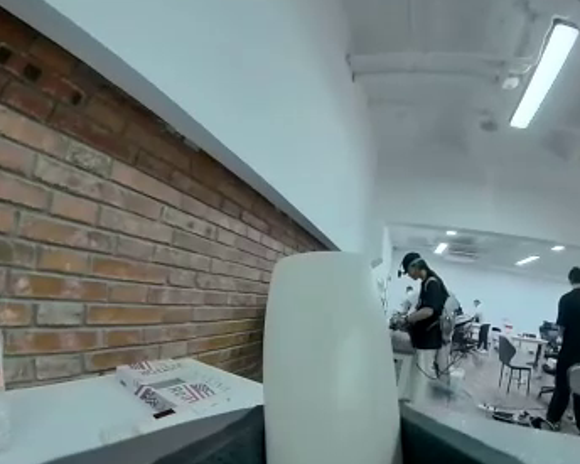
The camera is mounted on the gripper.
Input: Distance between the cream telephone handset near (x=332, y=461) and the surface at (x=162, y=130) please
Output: 850 mm
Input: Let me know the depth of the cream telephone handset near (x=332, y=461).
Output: 57 mm
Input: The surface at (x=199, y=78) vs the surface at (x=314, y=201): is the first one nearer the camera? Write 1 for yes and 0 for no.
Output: 1
